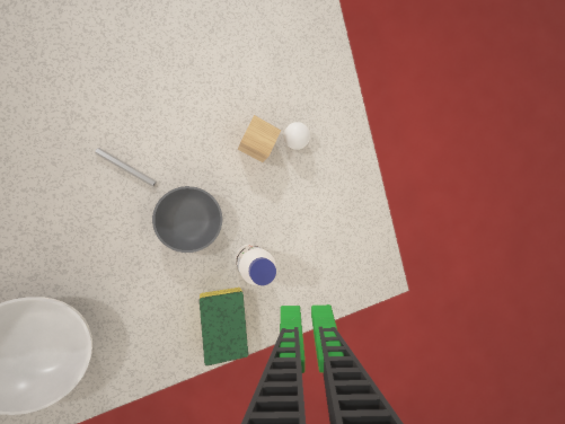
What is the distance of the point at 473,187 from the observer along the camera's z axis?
1393 mm

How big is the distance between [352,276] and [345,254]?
3.9 cm

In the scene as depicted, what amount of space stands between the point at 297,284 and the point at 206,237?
0.157 m

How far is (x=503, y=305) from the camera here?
1426 millimetres

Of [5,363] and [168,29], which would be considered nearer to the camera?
[5,363]

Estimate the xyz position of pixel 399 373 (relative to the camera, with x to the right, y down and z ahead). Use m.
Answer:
(0.534, 0.738, 1.254)

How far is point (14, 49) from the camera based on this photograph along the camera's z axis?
343mm

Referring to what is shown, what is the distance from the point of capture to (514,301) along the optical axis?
4.745ft

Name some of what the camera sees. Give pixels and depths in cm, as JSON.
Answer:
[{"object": "sponge", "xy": [223, 326], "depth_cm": 37.1}, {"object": "ball", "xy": [297, 135], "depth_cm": 39.6}, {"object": "block", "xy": [258, 139], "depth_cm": 37.7}, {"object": "bowl", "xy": [187, 219], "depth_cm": 38.7}, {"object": "bottle", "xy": [255, 265], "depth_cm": 30.7}]

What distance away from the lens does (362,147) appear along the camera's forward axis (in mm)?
467

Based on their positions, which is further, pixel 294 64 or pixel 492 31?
pixel 492 31

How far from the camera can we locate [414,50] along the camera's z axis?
1321mm

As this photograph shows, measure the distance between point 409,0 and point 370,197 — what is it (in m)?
1.389

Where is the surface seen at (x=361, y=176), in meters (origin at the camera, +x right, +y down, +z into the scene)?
(0.133, -0.059, 0.465)

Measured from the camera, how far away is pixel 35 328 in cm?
33.9

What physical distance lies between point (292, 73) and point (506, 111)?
160.1cm

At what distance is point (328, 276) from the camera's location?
0.445 m

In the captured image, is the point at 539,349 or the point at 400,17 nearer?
the point at 400,17
